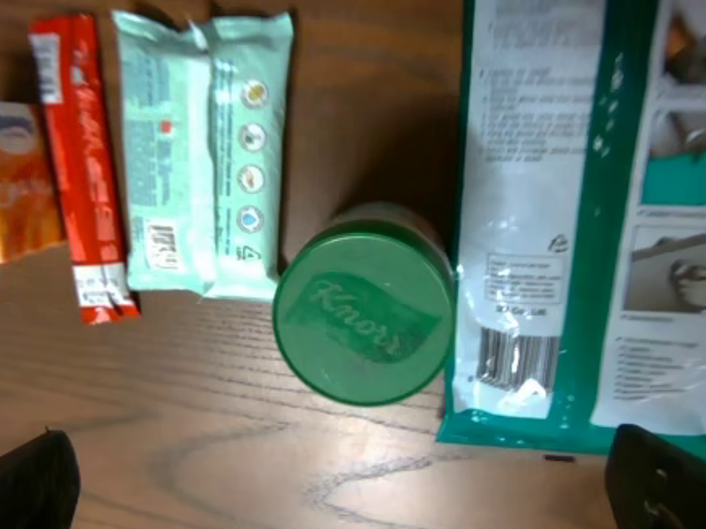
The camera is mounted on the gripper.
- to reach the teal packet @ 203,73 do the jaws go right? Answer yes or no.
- no
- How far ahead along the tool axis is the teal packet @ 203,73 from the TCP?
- about 17.5 centimeters
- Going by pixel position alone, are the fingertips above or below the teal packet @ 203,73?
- below
